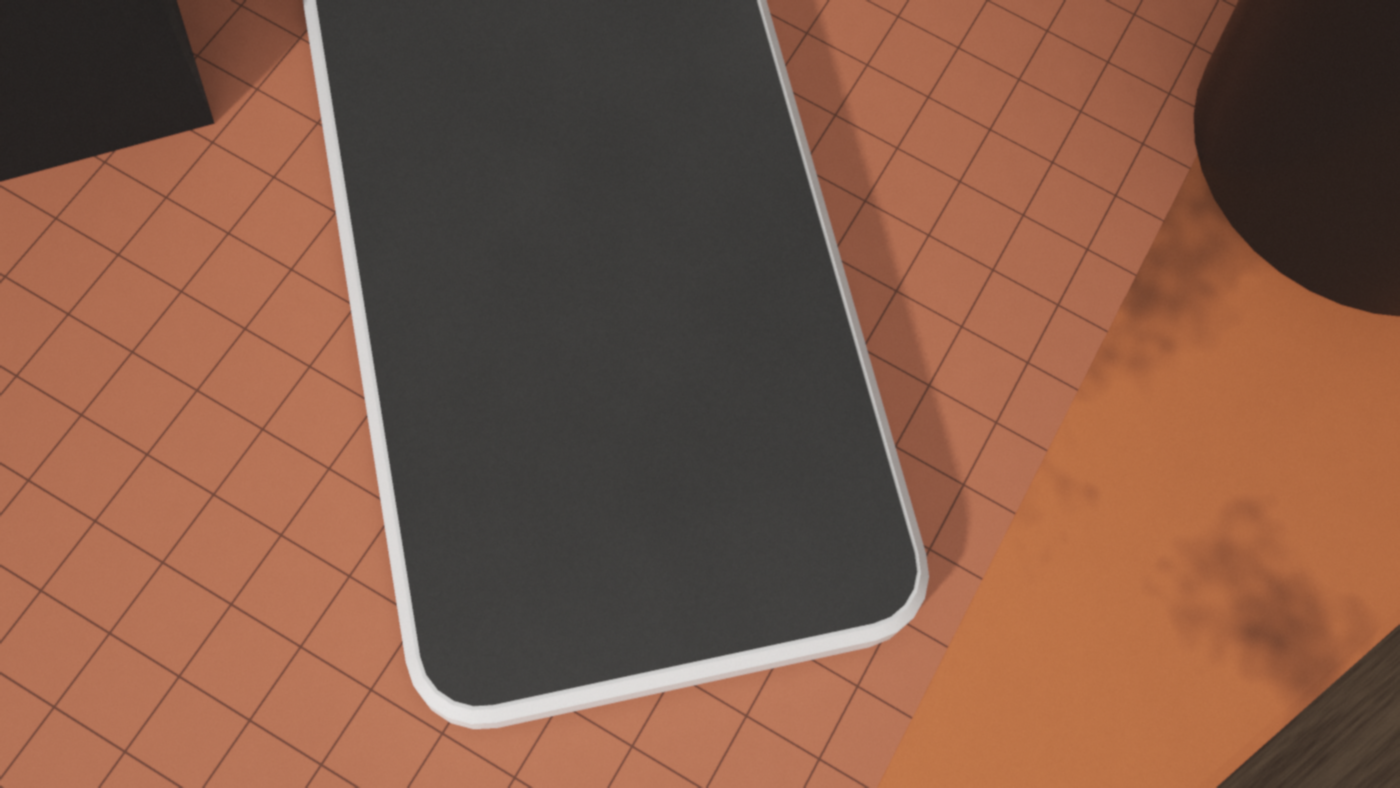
Prompt: Depth estimate for the spot at pixel 454,366, please. I need it in inches. Round it. Digits only.
Response: 8

Prompt: What's the depth of the spot at pixel 665,26 in this frame? I need it in inches. Round it. Digits only.
Response: 9

Prompt: Estimate how far from the lens the spot at pixel 305,719 is. I need it in inches. Round it. Digits only.
Response: 7

Prompt: Where along the depth axis is the spot at pixel 1312,670, counting from the camera? I need it in inches. Round it. Digits only.
Response: 8

Prompt: Please tell me the depth of the spot at pixel 812,597 as seen from the camera. I need it in inches. Round it. Digits only.
Response: 8

Prompt: The spot at pixel 834,653: more than 4 inches from the lens or not? Write 1 for yes and 0 for no.
Response: 1

Prompt: Can you tell how far the spot at pixel 54,147 is from the camera? I need it in inches. Round it. Digits only.
Response: 8

Prompt: For the log: distance between the spot at pixel 1312,670 and the spot at pixel 454,366? I need it in inches. Round it. Digits only.
Response: 5

